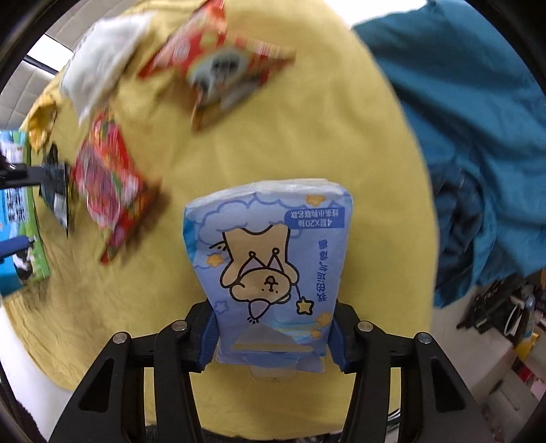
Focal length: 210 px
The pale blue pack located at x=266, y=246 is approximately 6 cm in width.
